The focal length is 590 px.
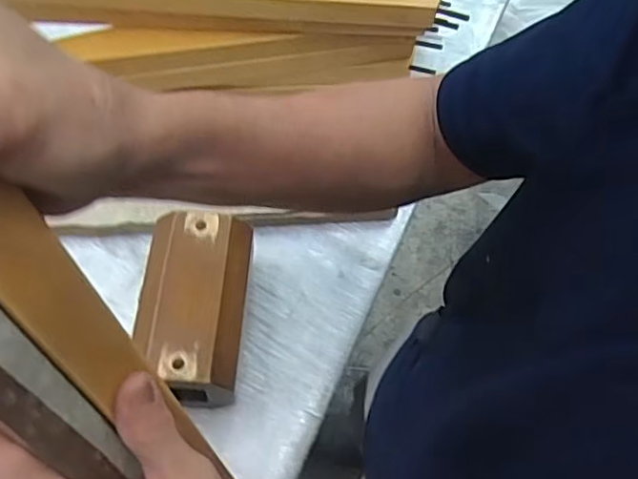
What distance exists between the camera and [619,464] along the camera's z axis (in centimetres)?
22.6

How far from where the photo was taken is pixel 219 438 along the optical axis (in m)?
0.577

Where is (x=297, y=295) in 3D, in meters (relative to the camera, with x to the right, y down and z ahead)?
(-0.025, 0.063, 0.660)

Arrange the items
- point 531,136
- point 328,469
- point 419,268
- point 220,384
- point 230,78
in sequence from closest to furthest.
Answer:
point 531,136
point 220,384
point 230,78
point 328,469
point 419,268

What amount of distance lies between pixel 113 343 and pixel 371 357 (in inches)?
48.93

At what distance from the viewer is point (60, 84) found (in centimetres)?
17.5

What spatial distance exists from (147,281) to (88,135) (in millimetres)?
393

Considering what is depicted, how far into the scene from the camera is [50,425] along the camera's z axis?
22.0 cm

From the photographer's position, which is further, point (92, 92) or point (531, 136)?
point (531, 136)

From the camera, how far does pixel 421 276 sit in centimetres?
155.1

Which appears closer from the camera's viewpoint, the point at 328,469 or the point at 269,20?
the point at 269,20

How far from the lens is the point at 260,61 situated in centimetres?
70.6

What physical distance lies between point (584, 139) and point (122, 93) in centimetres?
20.5

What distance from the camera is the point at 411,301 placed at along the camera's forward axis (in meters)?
1.509

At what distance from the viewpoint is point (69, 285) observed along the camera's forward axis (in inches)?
8.42

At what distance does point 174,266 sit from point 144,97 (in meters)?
0.353

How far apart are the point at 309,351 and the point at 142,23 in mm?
414

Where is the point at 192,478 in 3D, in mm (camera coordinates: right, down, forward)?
(-55, 104, 254)

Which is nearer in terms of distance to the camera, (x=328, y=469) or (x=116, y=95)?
(x=116, y=95)

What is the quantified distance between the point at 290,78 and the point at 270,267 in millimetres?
247

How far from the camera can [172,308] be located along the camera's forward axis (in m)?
0.536

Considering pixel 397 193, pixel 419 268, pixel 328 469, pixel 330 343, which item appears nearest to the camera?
pixel 397 193

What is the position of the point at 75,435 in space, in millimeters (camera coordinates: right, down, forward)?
(-97, 78, 234)
